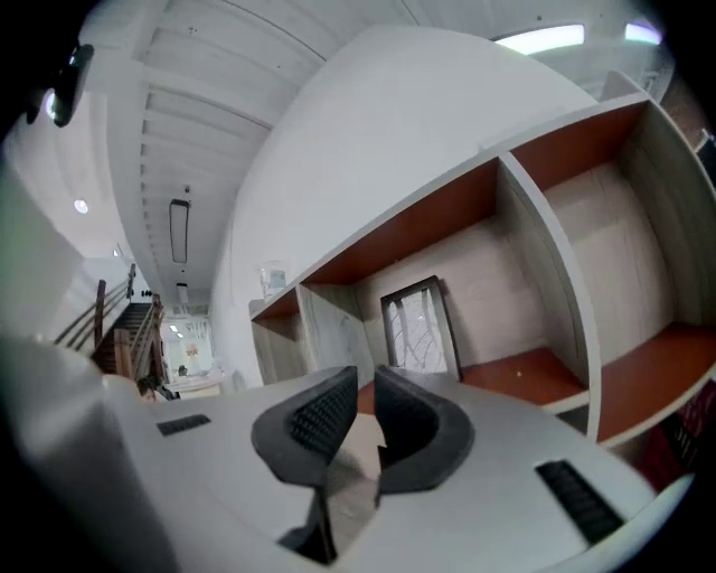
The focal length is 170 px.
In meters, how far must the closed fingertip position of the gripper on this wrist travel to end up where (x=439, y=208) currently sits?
0.177

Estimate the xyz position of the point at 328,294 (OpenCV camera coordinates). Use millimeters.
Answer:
(-62, 18, 306)

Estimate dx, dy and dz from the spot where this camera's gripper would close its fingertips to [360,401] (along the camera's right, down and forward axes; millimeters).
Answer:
(5, 124, 122)

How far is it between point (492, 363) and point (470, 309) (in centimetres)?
8.6

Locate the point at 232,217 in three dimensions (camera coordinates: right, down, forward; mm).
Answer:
(-1418, -739, 1511)

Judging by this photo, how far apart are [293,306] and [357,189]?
32.8 centimetres

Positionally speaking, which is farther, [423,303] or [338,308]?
[338,308]

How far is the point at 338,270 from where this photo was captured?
27.1 cm

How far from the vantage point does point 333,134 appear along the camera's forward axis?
1.446 ft

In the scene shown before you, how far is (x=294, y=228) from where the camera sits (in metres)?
0.539

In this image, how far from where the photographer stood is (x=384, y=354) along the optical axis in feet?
1.043

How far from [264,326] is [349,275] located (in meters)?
0.348

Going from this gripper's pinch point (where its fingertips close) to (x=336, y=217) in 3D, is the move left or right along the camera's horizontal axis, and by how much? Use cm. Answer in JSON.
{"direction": "left", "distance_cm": 5.8}

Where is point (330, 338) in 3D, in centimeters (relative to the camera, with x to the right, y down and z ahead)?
(-5.3, 9.0, 27.4)

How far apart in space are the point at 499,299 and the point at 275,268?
19.15 inches

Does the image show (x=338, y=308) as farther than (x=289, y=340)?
No

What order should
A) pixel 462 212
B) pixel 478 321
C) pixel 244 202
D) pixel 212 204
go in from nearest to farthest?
pixel 462 212
pixel 478 321
pixel 244 202
pixel 212 204

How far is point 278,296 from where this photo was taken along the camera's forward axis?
33.0 centimetres

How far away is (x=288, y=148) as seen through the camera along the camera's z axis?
0.675 m

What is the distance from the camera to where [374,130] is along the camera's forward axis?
338 millimetres

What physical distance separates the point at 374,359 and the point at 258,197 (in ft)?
3.613

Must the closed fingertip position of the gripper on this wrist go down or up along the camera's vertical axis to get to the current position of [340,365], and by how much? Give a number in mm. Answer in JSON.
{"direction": "down", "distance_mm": 82}

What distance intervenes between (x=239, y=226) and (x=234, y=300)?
0.596 meters

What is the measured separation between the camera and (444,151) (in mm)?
238

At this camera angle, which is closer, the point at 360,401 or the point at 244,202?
the point at 360,401

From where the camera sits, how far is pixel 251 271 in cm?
85.2

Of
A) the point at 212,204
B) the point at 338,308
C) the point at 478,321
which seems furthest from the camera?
the point at 212,204
